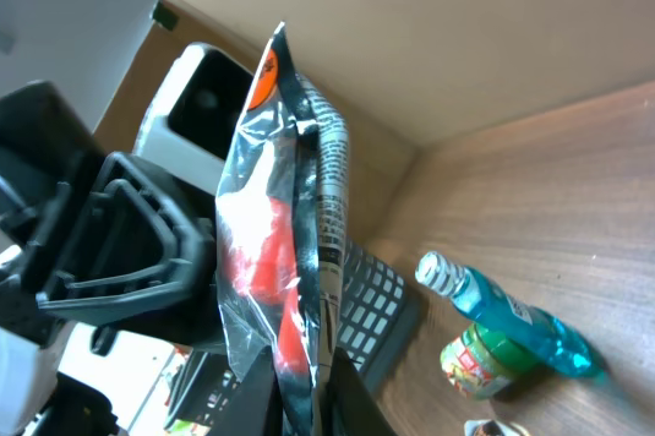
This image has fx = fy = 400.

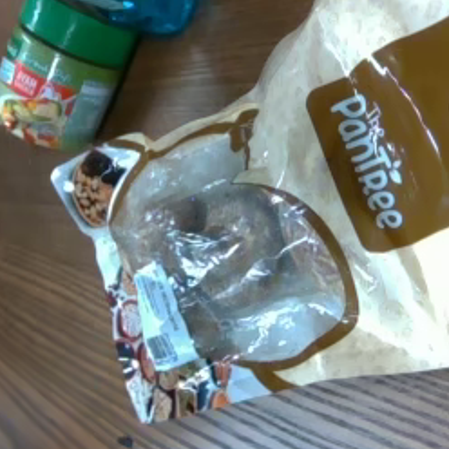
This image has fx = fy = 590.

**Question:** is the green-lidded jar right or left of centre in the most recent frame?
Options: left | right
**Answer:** left

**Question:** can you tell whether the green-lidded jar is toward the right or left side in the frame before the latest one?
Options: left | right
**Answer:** right

